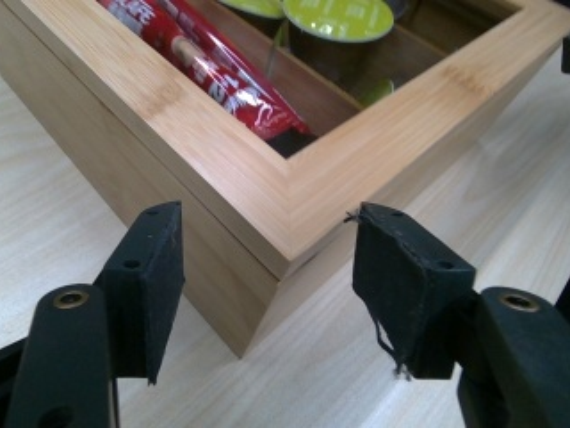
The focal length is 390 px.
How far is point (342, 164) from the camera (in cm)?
11.4
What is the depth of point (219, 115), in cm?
12.0
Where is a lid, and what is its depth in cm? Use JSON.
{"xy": [350, 22], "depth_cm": 17.7}
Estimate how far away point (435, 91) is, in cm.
14.2
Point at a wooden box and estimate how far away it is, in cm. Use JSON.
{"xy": [159, 147], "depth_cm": 11.7}
